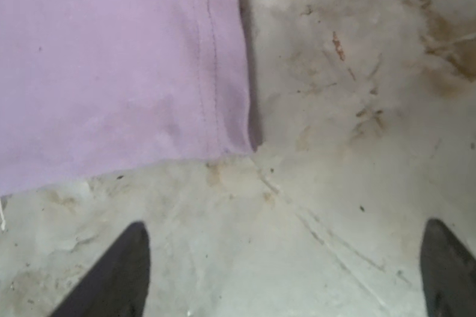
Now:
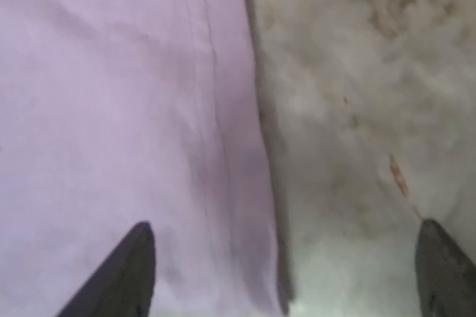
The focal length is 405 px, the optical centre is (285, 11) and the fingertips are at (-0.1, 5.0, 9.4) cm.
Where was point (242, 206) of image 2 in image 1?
[225, 74]
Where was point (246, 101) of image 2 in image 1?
out of view
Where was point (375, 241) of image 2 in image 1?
[320, 94]
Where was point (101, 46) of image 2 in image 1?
out of view
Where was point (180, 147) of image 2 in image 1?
[180, 33]
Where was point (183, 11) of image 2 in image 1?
out of view
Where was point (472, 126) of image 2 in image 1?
[390, 7]
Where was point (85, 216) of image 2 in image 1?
[105, 94]
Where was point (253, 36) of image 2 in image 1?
out of view
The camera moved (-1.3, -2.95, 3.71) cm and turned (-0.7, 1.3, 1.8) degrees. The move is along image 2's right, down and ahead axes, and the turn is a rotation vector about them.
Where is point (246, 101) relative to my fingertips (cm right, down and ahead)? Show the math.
In image 1: out of view, so can't triangulate
Depth: about 11.6 cm
Right of the camera: about -1.1 cm
Down from the camera: about 2.4 cm
From the fingertips = (right, down, depth) - fingertips = (-1.1, 2.4, 11.6) - (-0.1, 5.0, 9.4) = (-1.0, -2.6, 2.2) cm
Between the fingers? no
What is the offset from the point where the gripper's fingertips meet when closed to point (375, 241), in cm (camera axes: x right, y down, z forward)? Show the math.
In image 1: (320, 94)
Lens distortion: small
With the camera's turn undone = (320, 94) rotated by (0.7, -1.3, -1.8) degrees = (313, 88)
Parallax in y = 88 - 241 = -153 px
Pixels from centre = 88 - 11 = 77 px
Depth = (focal length * move down - pixels from centre * move ahead) / parallax = (405 * (-2.95) - 77 * 3.71) / (-153) = (-1194.75 - 285.67) / (-153) = -1480.42 / (-153) = 9.7 cm
Right of the camera: about 2.2 cm
Down from the camera: about 5.1 cm
From the fingertips = (right, down, depth) - fingertips = (2.2, 5.1, 9.7) - (-0.1, 5.0, 9.4) = (2.3, 0.1, 0.3) cm
Between the fingers? maybe
